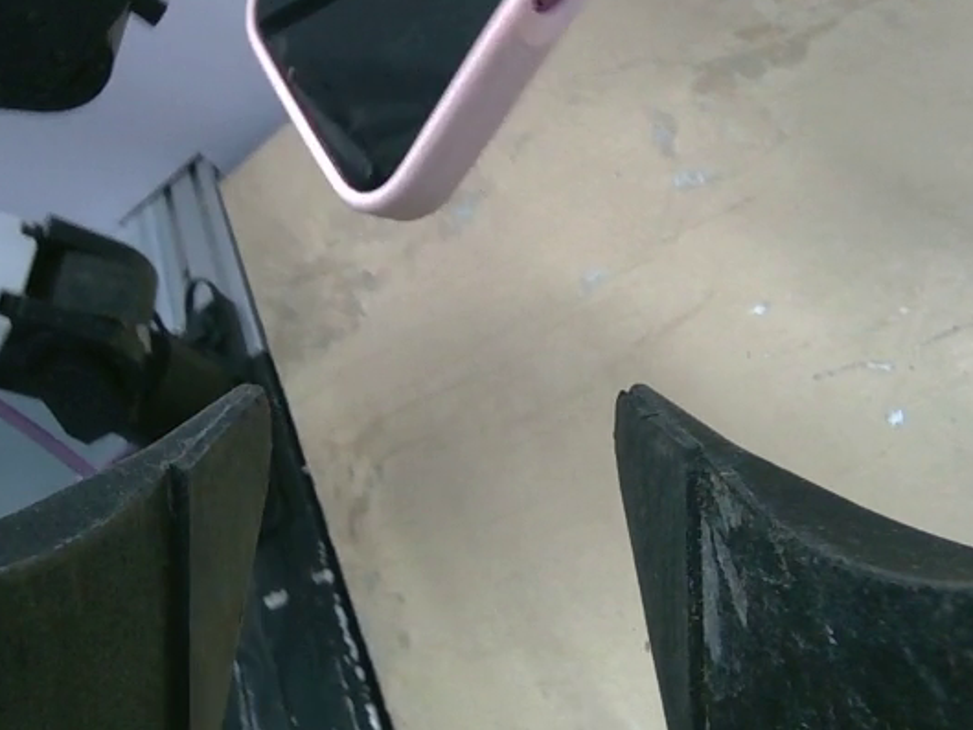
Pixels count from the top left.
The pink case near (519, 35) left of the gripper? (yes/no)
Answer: no
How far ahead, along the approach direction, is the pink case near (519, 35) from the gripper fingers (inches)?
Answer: around 0.6 in
